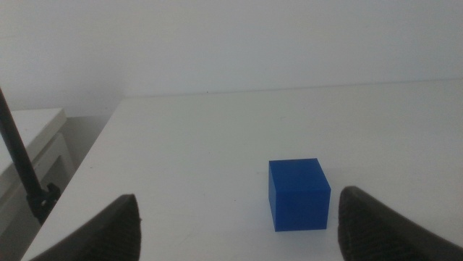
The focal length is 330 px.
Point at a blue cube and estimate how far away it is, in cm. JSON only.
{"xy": [298, 193], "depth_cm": 29.4}
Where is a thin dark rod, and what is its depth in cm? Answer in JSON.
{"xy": [17, 156], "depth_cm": 40.1}
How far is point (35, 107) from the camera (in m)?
0.633
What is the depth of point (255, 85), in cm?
62.4
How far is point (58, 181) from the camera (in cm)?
59.4
